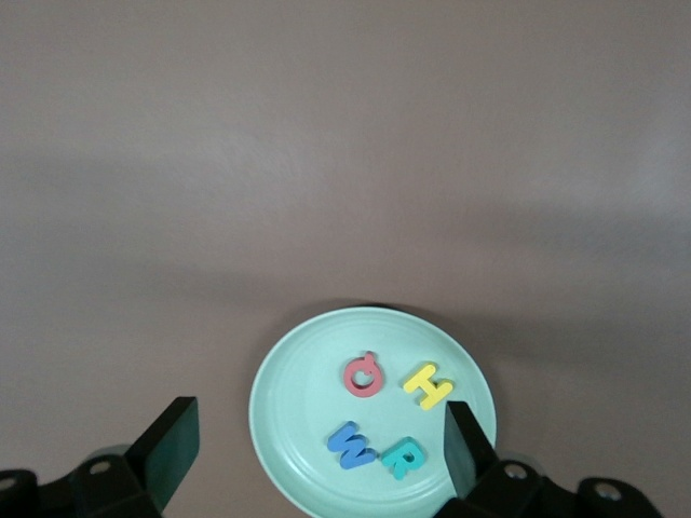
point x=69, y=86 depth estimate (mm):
351
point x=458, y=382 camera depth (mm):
342
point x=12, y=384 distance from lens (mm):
406
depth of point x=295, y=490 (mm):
359
